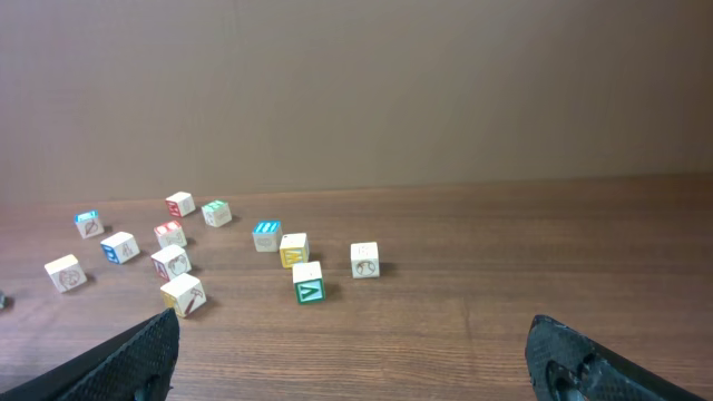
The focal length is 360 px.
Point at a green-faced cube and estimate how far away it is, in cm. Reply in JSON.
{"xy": [308, 282], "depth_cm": 36.9}
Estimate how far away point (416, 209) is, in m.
0.539
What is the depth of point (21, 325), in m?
0.387
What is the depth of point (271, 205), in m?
0.603
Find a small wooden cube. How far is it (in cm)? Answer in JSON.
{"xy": [184, 294], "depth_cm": 36.8}
